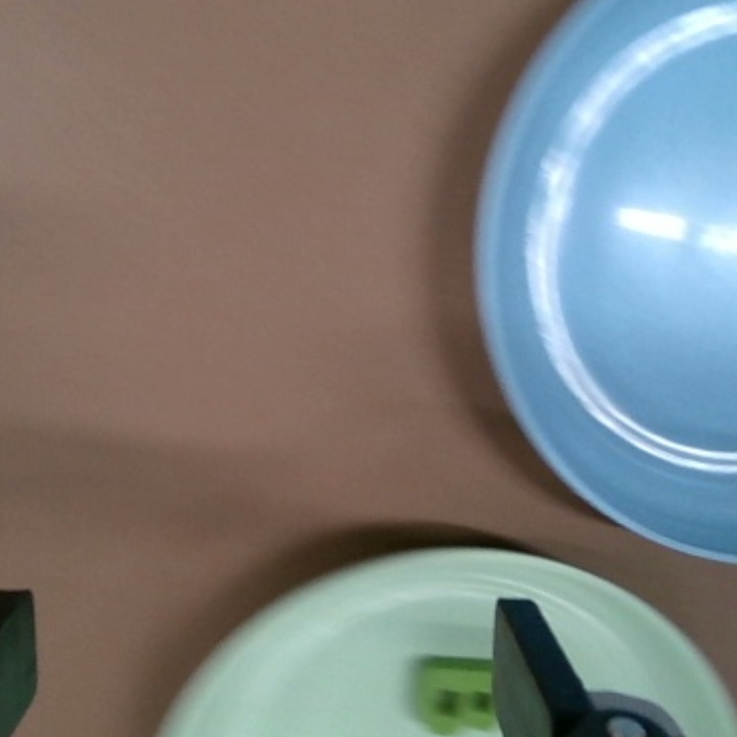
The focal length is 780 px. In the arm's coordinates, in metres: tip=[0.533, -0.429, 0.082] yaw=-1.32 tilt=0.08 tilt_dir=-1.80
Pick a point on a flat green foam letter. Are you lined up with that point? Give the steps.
Flat green foam letter: pixel (458, 691)
Going straight down, the gripper lands at: (264, 498)
Error right in the picture ~ 0.062 m
Error up in the picture ~ -0.065 m
Picture right, in the arm's axes = (cos(yaw), sin(yaw)) = (cos(-1.32), sin(-1.32)) = (0.248, -0.969)
Picture up, in the arm's axes = (-sin(yaw), cos(yaw)) = (0.969, 0.248)
Move = error right * picture right + error up * picture up = 0.062 * (0.248, -0.969) + (-0.065) * (0.969, 0.248) = (-0.048, -0.076) m
Target = tip + move = (0.533, -0.429) + (-0.048, -0.076) = (0.485, -0.505) m
Length of the move = sqrt((-0.048)**2 + (-0.076)**2) = 0.090 m
Lined up (within 0.02 m)? 0.090 >= 0.02, so no
